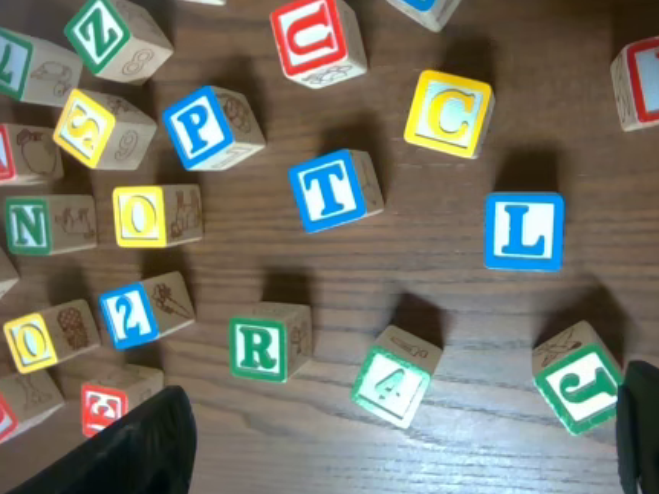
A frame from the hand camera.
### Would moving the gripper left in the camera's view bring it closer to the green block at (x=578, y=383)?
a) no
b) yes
a

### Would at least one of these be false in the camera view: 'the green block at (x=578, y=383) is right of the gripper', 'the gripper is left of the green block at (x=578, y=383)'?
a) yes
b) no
b

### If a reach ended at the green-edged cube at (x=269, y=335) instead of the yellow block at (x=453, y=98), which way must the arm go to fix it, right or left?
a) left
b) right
b

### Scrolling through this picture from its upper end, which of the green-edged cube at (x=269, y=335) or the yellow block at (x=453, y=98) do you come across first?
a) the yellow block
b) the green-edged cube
a

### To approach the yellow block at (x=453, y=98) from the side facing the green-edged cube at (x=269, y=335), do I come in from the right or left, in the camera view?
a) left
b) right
a

